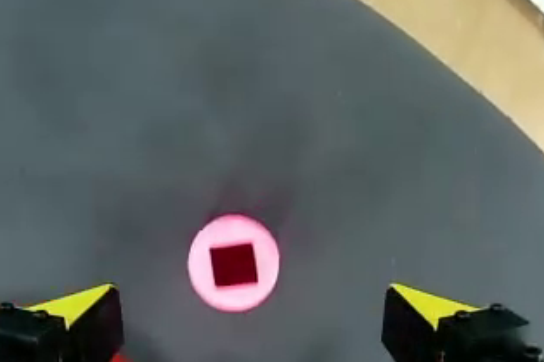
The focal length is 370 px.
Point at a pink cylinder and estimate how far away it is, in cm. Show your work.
Pixel: (234, 252)
Endpoints: (187, 263), (278, 263)
Span in pixels = 278 - 187 = 91 px
Actual span ≈ 3.4 cm
Depth = focal length · actual span / span in pixels = 370 · 3.4 / 91 = 13.8 cm
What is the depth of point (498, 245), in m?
0.194
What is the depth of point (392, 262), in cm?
18.8
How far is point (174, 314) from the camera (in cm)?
17.6
